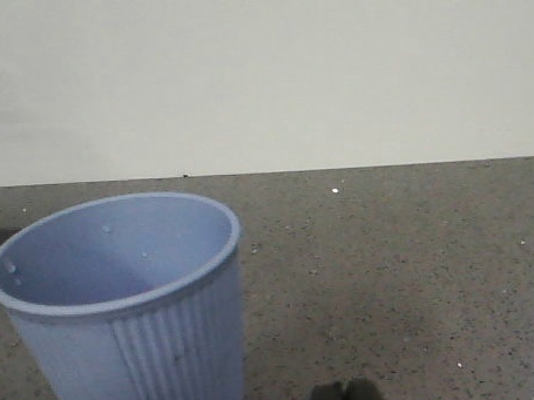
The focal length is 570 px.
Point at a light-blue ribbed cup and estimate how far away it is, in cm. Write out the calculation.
Pixel: (134, 340)
Edge pixels: (59, 397), (238, 281)
Apparent span = √((238 - 59)² + (397 - 281)²) = 213 px
True span ≈ 7.1 cm
Distance from the camera = focal length · true span / apparent span = 570 · 7.1 / 213 = 19.0 cm
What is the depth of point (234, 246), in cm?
19.3
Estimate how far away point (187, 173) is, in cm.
53.3
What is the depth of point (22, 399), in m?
0.291
